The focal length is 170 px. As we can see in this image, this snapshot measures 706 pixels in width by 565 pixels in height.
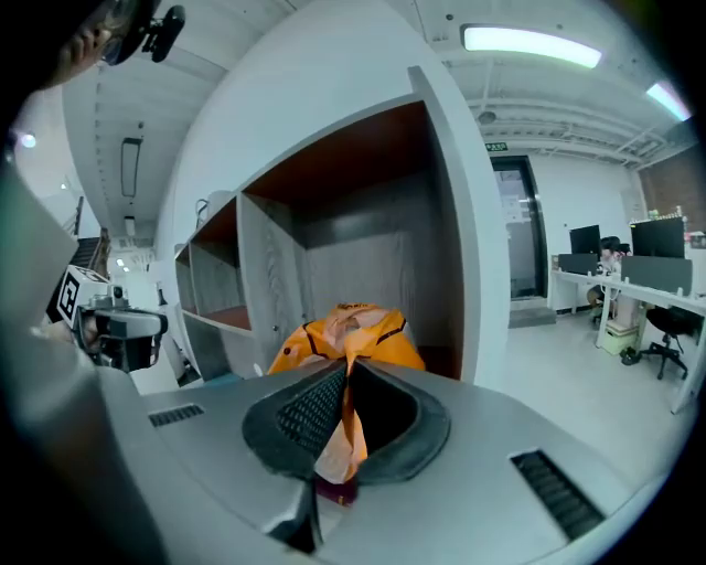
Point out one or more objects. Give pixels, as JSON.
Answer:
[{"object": "pack", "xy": [346, 329]}]

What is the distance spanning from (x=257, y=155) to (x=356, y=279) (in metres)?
0.459

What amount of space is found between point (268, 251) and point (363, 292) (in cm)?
16.6

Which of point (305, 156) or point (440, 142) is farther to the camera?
point (305, 156)

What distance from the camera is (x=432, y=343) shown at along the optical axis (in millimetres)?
232

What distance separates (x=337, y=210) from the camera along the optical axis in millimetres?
281

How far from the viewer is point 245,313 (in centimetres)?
33.6

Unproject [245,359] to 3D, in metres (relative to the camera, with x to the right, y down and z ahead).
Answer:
(-0.392, 0.288, 0.507)

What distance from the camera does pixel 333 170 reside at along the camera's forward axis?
19.5 centimetres

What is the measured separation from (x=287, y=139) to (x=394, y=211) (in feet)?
1.087

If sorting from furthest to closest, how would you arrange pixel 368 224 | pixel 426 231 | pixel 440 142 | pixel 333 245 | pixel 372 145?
1. pixel 333 245
2. pixel 368 224
3. pixel 426 231
4. pixel 372 145
5. pixel 440 142

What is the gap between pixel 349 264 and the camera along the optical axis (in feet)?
0.922

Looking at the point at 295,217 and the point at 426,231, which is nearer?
the point at 426,231

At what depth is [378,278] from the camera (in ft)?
0.855

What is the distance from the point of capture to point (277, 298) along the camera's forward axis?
0.251 metres

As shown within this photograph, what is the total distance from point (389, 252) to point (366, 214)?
0.236ft

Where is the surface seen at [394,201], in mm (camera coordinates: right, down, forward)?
(61, -118, 235)

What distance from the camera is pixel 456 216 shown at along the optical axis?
0.099 meters
